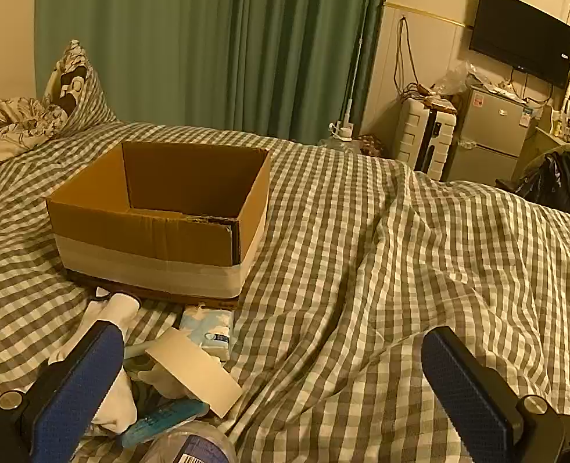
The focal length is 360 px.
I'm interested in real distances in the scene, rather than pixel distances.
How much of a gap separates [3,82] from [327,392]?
0.941 m

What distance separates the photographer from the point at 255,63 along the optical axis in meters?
2.199

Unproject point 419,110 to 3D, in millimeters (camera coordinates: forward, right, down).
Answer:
(1688, 698, -620)

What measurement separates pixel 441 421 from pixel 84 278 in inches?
14.91

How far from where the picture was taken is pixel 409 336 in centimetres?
29.8

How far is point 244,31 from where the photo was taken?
2.053 metres

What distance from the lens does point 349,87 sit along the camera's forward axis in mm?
2199

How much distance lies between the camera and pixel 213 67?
6.474ft

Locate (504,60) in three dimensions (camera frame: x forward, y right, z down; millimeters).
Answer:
(1727, 1372, -1046)

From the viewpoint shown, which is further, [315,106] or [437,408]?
[315,106]

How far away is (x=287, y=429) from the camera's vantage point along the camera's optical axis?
0.800 ft

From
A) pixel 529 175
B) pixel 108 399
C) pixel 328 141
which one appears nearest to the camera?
pixel 108 399

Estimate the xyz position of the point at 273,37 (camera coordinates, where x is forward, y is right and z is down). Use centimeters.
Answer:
(207.1, -6.8, -125.0)

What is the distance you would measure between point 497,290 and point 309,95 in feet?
6.834

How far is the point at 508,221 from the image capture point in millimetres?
445

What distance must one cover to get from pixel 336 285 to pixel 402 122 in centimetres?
170.8

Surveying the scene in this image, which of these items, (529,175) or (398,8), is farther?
(398,8)

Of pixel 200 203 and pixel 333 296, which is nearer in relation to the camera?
pixel 333 296

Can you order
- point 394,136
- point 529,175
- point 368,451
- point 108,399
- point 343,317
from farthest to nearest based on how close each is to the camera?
point 394,136
point 529,175
point 343,317
point 108,399
point 368,451

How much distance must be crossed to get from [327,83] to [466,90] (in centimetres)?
92.3

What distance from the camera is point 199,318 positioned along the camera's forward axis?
0.351m

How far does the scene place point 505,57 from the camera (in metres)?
1.715

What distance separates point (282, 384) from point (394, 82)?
216.1 centimetres
